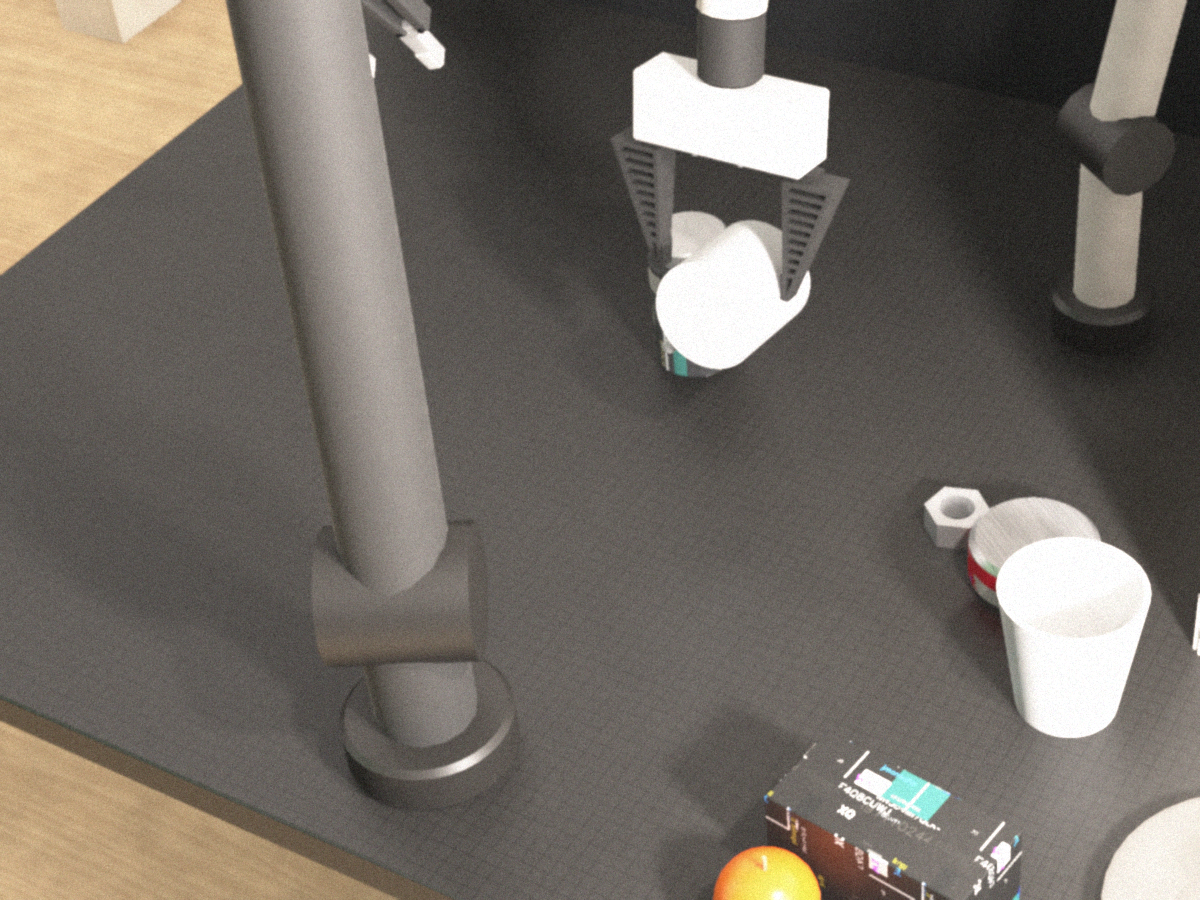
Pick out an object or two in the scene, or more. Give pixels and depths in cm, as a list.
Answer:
- cup [1071,607]: 137.4 cm

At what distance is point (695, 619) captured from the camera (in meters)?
1.462

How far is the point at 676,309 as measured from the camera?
1477 millimetres

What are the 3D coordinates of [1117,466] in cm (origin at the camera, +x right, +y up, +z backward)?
(36.1, -1.2, -153.9)

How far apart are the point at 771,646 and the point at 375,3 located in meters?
0.480

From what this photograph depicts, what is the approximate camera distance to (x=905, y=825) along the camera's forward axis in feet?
4.010

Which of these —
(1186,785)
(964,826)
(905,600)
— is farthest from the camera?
(905,600)

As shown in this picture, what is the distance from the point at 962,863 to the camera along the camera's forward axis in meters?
1.199

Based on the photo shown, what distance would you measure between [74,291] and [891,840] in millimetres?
915

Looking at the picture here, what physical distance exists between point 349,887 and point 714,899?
117.6 cm

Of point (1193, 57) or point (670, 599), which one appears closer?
point (670, 599)

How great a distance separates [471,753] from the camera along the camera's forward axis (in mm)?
1342

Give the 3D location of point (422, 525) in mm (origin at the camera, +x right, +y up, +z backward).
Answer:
(-101, -43, -1251)

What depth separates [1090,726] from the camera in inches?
53.10

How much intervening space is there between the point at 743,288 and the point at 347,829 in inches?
16.89

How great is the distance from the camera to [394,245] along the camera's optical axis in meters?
1.158

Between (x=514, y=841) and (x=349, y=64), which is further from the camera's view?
(x=514, y=841)

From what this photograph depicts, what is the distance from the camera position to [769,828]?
1.264 meters
